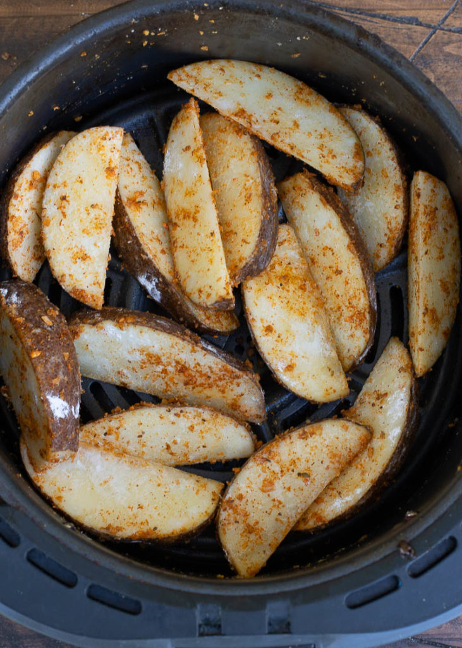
**depth from camera for the potato wedge @ (194, 215)**
407 millimeters

**What distance separates point (247, 415) from the camera?**
426 millimeters

**Find the depth of point (342, 461).**
410 millimeters

**How far back from the lens is point (231, 208)?**
411 millimeters

**what is distance between point (247, 415) and the potato wedge @ (194, 215)**
99 millimeters

**At what distance from the camera does point (220, 49) appear?**
425 millimeters

